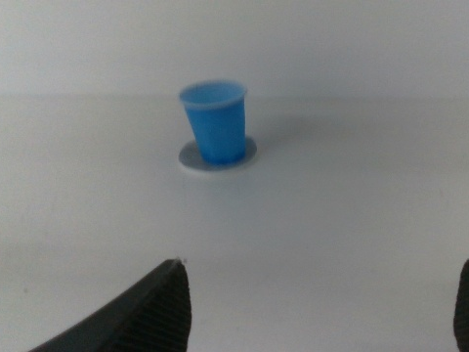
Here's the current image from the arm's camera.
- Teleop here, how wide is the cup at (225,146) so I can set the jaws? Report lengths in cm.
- 5.6 centimetres
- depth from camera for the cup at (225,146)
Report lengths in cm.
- 46.9 centimetres
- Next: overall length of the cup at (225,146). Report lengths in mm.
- 93 millimetres
